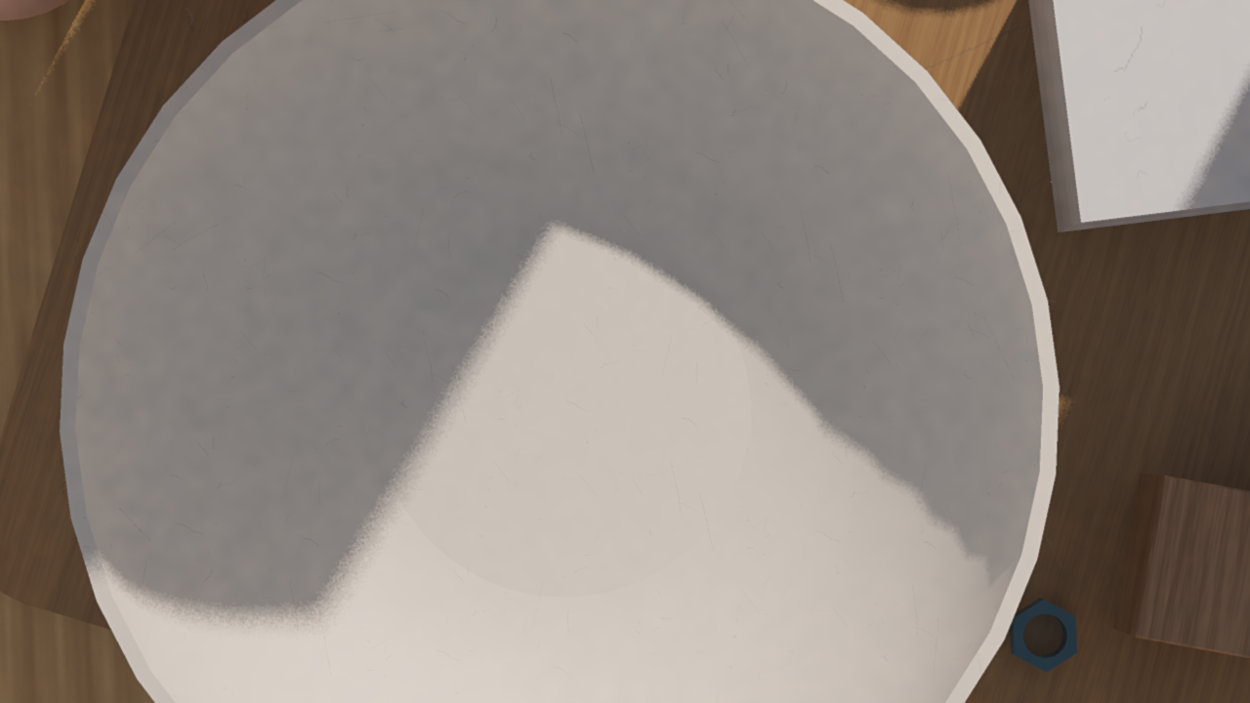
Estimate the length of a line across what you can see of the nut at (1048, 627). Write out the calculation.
Physical size ≈ 1.3 cm
Endpoints: (1029, 663), (1059, 608)
Size in the image = √((1059 - 1029)² + (663 - 608)²) = 63 px
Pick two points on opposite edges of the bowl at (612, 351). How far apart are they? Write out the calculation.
Physical size ≈ 18.7 cm
Endpoints: (63, 351), (1054, 351)
Size in the image = 1054 - 63 = 991 px
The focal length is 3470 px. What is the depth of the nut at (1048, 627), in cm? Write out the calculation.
Depth = focal length · physical size / size in the image = 3470 · 1.3 / 63 = 71.6 cm
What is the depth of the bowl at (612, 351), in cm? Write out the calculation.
Depth = focal length · physical size / size in the image = 3470 · 18.7 / 991 = 65.5 cm
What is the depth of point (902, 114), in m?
0.67
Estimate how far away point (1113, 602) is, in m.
0.71
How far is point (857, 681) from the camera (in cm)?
68.4
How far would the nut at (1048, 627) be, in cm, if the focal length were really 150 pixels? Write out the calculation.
Depth = focal length · physical size / size in the image = 150 · 1.3 / 63 = 3.1 cm
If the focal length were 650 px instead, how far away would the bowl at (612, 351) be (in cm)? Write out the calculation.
Depth = focal length · physical size / size in the image = 650 · 18.7 / 991 = 12.3 cm
